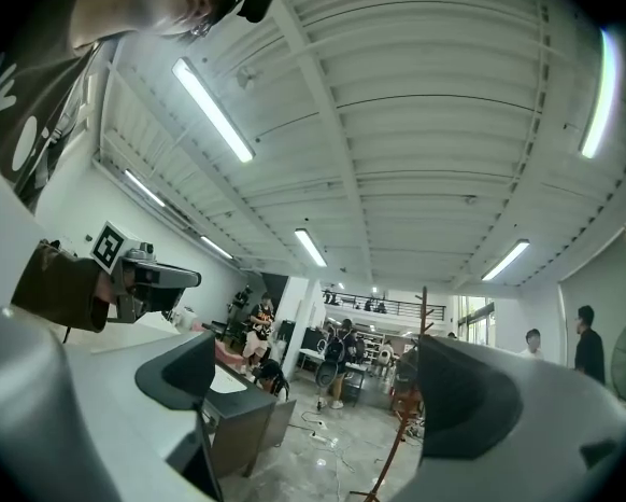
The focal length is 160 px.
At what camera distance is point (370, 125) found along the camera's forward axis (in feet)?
3.995

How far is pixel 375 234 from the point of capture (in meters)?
2.525

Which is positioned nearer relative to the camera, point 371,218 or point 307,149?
point 307,149

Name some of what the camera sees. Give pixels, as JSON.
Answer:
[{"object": "stand", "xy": [401, 427]}]

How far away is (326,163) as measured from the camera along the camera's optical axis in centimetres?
170.3

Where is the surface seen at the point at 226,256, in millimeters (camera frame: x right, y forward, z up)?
(-2987, 5202, -190)

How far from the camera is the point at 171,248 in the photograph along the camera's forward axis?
3.947 metres

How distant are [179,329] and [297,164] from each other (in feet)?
17.453

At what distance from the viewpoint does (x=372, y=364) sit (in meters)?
4.065

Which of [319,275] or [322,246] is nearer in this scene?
[322,246]

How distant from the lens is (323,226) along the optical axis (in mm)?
2757

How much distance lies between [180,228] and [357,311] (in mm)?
6711

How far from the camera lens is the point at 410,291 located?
3.449 meters

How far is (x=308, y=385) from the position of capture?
10.221 ft

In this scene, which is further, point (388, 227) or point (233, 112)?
point (388, 227)

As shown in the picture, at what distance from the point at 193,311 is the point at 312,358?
4.208 meters

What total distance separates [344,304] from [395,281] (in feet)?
9.215

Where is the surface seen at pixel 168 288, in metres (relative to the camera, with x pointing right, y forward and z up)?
(-0.261, 0.230, -0.065)
